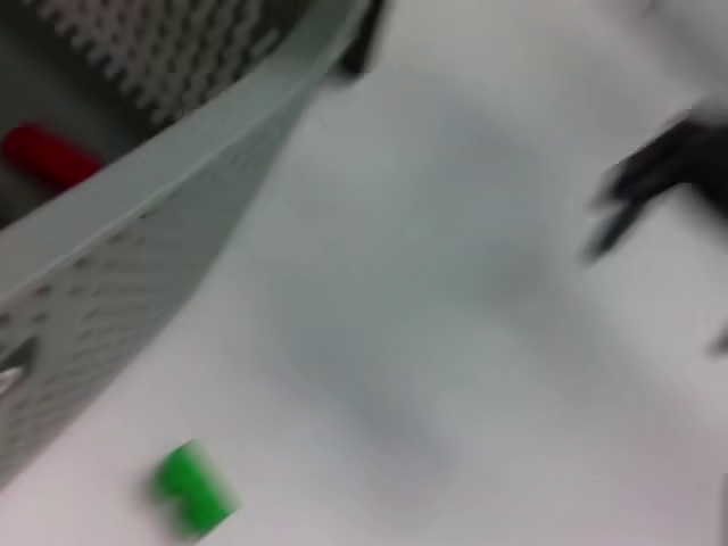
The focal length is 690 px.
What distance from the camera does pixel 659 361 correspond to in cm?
47.4

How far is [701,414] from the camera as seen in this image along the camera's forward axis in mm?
463

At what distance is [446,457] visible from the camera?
342mm

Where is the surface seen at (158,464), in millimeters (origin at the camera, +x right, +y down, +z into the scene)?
(-77, 73, 272)

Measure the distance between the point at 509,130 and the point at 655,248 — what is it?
5.91 inches

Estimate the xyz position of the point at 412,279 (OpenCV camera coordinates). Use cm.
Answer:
(3.2, 0.1, 39.9)

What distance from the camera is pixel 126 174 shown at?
137 millimetres

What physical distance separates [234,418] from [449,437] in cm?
11.3

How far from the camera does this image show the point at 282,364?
0.33 meters

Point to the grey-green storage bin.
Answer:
(171, 192)

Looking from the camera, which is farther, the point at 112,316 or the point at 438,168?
the point at 438,168

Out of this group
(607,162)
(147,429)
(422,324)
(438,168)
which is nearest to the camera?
(147,429)

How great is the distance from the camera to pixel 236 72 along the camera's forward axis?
283 mm

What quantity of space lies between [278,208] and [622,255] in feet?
0.93

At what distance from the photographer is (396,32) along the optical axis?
0.53 m

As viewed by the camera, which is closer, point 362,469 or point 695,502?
point 362,469

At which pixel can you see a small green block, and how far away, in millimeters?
[192,490], 258 millimeters

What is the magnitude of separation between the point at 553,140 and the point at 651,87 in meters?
0.23

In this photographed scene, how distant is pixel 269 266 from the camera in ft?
1.16
